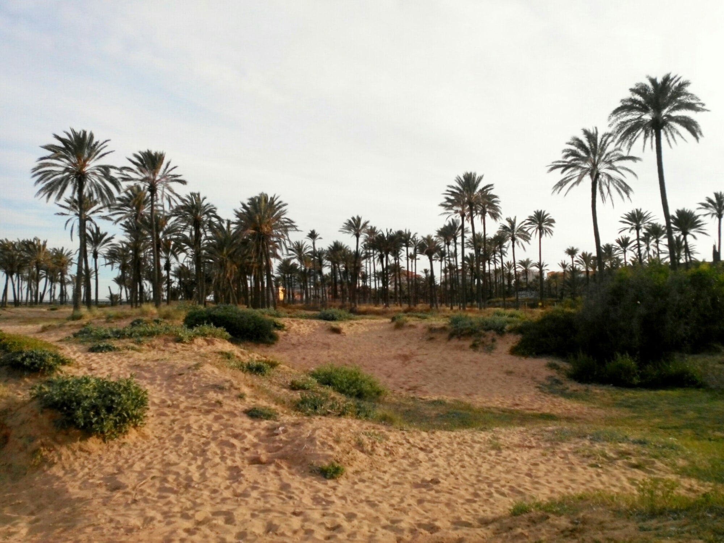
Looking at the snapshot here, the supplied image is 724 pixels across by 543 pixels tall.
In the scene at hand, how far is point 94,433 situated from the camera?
27.0 feet

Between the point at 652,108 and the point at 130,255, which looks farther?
the point at 130,255

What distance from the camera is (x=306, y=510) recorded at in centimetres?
650

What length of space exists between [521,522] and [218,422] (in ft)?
18.6

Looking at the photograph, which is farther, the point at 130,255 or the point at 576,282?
the point at 576,282

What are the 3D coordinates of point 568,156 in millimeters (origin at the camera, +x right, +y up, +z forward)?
(13222, 7335, 34625)

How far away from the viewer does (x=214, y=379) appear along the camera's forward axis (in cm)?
1195

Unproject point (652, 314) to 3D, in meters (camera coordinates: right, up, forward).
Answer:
(11.81, -1.73, 22.02)

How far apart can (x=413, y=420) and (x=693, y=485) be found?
6.56 meters

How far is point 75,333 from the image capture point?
57.8 feet

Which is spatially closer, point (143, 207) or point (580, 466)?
point (580, 466)

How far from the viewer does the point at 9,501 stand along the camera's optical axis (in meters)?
6.82

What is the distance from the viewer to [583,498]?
21.6 ft

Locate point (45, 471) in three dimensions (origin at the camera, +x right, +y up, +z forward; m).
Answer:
(-4.41, -2.79, 7.53)

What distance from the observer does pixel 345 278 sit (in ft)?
237

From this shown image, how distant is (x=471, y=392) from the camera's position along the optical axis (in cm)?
1838

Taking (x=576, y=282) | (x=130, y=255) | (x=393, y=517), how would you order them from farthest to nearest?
(x=576, y=282) > (x=130, y=255) > (x=393, y=517)

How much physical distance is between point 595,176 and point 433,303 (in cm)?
3729

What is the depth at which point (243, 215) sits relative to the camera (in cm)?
4166

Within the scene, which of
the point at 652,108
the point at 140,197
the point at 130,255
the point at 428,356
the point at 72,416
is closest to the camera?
the point at 72,416

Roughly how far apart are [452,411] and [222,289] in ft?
130

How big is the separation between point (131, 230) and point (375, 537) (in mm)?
41249

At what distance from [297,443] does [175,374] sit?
15.0 ft
